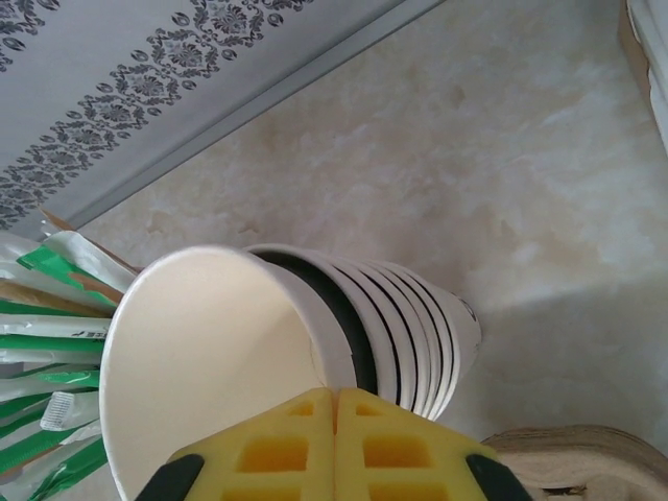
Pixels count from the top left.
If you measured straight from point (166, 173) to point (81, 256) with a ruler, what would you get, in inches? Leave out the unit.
13.8

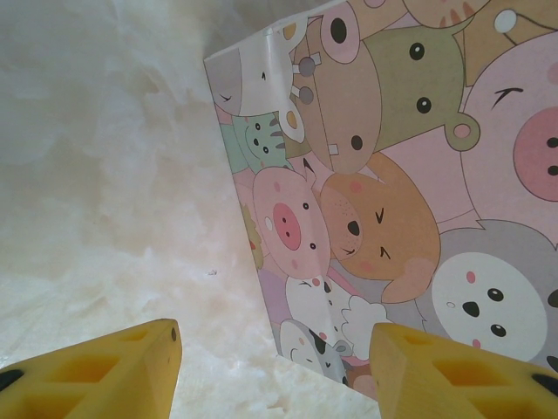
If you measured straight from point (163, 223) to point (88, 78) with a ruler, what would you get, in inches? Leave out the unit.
3.0

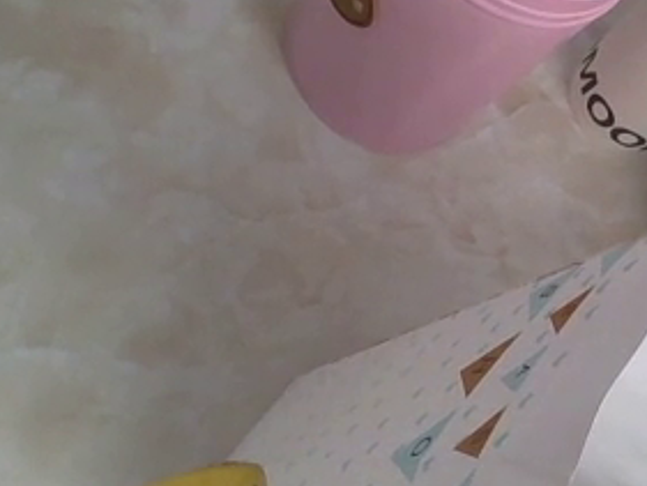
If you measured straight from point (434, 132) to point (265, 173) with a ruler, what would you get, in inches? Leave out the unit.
3.1

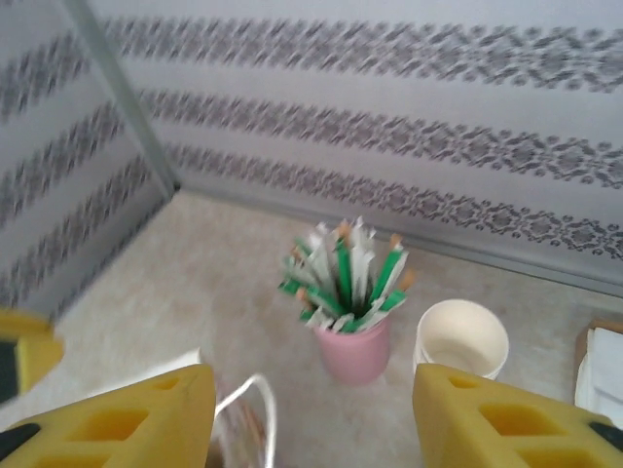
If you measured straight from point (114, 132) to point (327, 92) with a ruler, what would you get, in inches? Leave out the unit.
19.3

